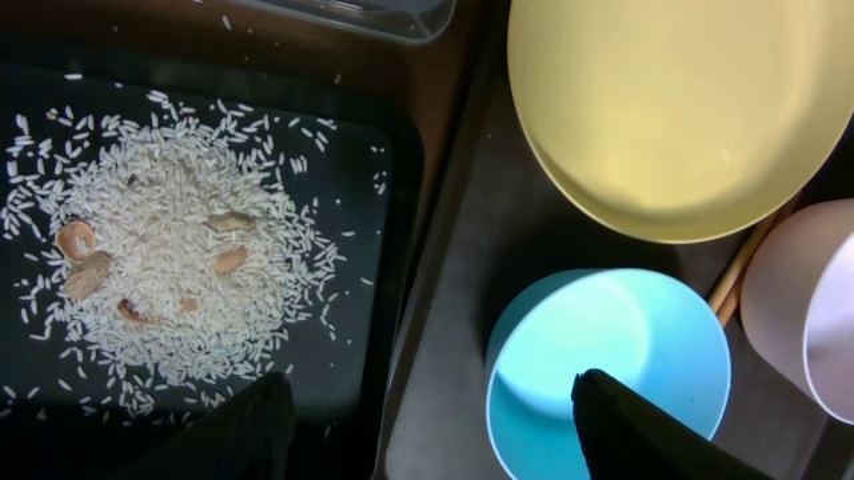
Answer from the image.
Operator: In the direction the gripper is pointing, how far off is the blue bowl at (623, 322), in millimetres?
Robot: ~130 mm
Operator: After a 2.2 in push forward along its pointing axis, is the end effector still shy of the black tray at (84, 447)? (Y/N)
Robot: Y
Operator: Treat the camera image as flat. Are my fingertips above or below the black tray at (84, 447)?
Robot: above
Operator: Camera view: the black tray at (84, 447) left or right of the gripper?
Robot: left
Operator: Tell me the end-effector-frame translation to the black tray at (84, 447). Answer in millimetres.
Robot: 174 mm to the left / 117 mm down / 77 mm forward
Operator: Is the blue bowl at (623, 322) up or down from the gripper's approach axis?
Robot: down
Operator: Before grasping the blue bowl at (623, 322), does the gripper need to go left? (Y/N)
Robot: N
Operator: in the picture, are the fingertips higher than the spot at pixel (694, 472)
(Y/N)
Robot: Y
